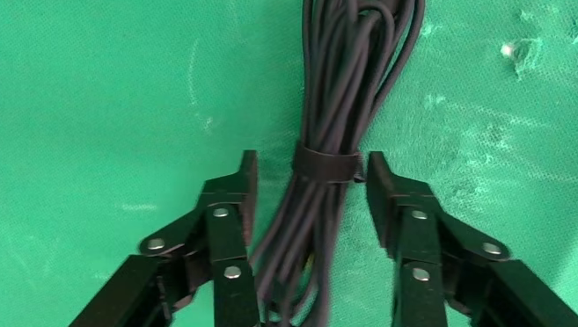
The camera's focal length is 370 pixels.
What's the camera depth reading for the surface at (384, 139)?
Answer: 15.3cm
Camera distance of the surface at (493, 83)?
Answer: 14.1cm
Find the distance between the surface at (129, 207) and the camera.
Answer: 16.8cm
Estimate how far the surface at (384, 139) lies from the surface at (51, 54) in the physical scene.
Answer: 13.6cm
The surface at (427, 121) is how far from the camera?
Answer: 14.9cm
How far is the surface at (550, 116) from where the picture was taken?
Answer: 14.4cm
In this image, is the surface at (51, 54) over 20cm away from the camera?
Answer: Nope
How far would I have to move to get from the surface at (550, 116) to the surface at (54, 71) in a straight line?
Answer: 19.2cm
